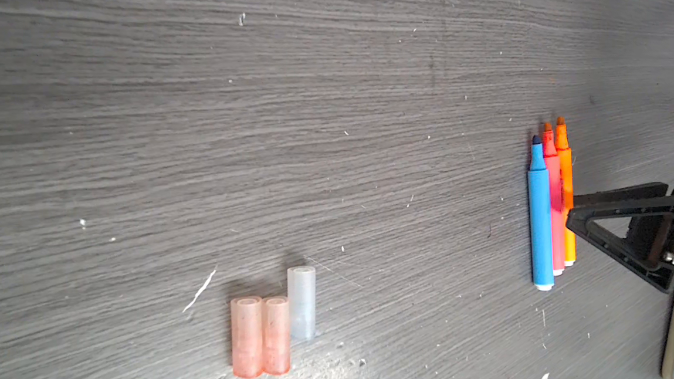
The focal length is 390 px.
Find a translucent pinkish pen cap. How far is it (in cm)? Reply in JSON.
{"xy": [244, 305], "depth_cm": 19.3}
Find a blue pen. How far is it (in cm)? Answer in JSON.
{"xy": [537, 171], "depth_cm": 31.9}
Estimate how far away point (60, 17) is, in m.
0.153
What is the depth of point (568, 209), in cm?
33.8
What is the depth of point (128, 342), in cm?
17.8
